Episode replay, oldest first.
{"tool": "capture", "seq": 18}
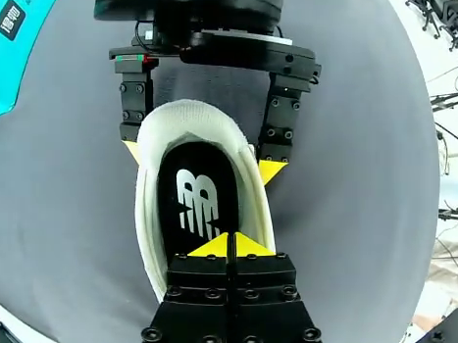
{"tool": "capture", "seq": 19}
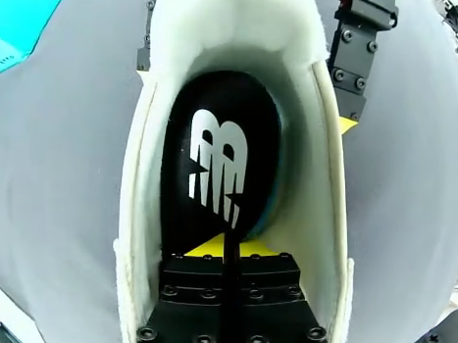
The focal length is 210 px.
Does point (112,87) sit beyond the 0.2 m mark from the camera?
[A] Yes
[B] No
[B]
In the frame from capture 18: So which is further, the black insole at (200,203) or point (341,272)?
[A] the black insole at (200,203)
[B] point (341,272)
[B]
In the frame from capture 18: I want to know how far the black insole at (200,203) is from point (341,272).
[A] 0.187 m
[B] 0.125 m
[A]
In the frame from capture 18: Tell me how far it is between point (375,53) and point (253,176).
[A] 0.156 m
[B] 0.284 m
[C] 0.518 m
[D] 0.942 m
[B]
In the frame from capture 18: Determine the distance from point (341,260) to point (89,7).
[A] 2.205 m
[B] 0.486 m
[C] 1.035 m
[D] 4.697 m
[B]
